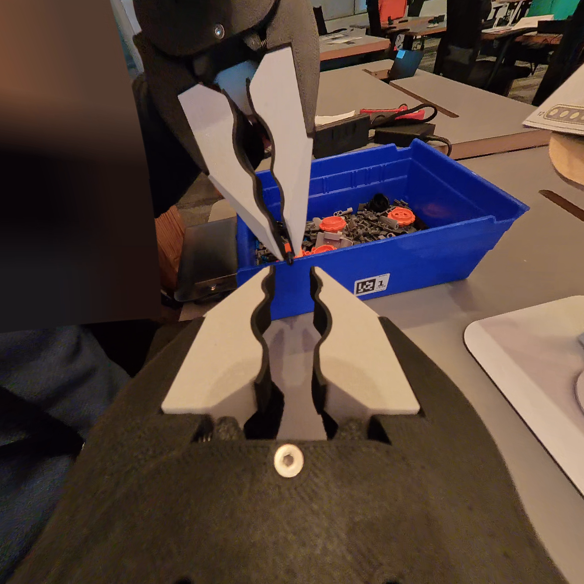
* **the blue bin at [411, 268] camera distance:** 27 cm.
* **the spot at pixel [333, 1] camera distance:** 460 cm.
* **the pin at [288, 252] camera distance:** 16 cm.
